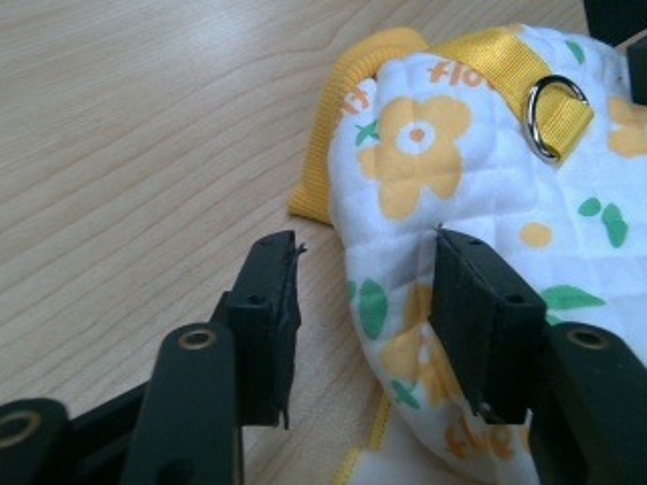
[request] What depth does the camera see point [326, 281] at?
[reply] 6 in
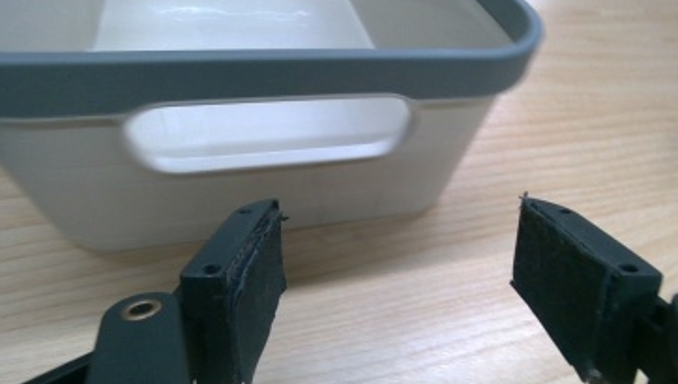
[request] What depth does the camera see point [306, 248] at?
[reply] 7 in
